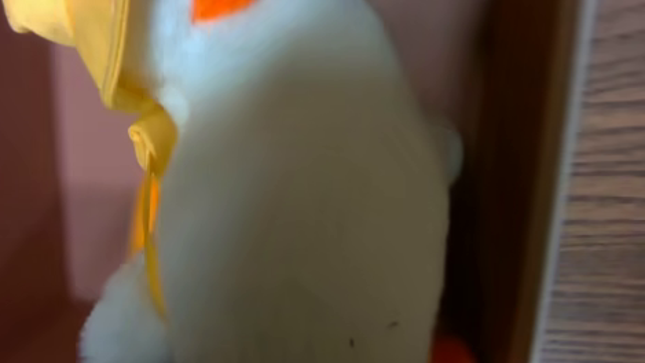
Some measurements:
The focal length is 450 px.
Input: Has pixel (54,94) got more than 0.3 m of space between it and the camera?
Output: no
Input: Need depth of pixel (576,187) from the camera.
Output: Estimated at 0.174 m.
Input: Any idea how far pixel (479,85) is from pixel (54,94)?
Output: Just about 0.185 m.
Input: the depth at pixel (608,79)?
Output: Depth: 0.164 m.
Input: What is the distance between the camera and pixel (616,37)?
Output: Pixel (616,37) sits about 0.160 m away.
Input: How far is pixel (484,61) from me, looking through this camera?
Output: Looks like 0.168 m.
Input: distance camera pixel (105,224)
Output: Estimated at 0.212 m.
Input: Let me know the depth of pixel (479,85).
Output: 0.171 m.
